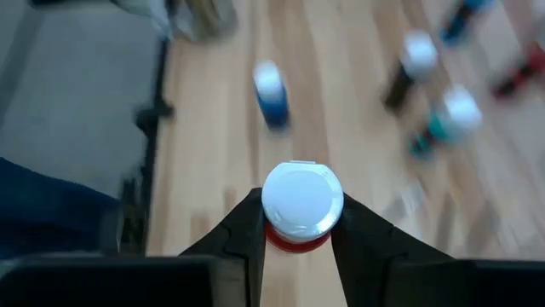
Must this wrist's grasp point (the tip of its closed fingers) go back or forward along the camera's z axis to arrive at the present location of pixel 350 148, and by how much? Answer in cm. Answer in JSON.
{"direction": "forward", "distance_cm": 24.0}

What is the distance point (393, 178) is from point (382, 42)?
20.2 centimetres

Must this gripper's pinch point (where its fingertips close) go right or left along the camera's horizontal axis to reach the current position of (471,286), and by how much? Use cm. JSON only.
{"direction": "right", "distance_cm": 1.7}

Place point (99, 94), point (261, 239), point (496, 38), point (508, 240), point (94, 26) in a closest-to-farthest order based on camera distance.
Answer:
point (261, 239) → point (508, 240) → point (496, 38) → point (99, 94) → point (94, 26)

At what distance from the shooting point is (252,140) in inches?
14.62

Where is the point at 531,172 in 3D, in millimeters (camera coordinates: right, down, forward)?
(291, 20, 310)

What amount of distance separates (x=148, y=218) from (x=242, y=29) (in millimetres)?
314

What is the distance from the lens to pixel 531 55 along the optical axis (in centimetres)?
28.4

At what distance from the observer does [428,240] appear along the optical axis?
11.83 inches

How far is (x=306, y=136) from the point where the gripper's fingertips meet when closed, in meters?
0.259

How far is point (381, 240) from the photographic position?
6.6 centimetres

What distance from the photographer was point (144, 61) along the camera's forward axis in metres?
1.521

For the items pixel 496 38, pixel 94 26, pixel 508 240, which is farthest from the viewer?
pixel 94 26

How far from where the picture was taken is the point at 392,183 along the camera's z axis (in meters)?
0.327

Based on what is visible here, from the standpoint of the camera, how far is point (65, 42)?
1654 mm

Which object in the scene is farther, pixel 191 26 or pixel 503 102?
pixel 191 26

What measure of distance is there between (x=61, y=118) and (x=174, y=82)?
1.424 m

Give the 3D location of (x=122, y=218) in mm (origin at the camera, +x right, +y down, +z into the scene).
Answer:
(-166, 70, 303)

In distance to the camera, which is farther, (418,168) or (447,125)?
(418,168)

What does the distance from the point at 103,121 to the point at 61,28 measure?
805 millimetres

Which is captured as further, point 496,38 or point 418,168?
point 496,38

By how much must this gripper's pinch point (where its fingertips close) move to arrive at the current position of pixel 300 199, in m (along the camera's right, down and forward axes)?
(-0.002, -0.004, -0.018)

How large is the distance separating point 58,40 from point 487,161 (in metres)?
2.174

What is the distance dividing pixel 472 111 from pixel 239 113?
0.266 meters

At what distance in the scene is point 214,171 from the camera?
14.28 inches

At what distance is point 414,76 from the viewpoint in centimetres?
28.9

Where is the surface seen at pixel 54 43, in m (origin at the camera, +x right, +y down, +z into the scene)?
(-1.331, -0.678, 1.670)
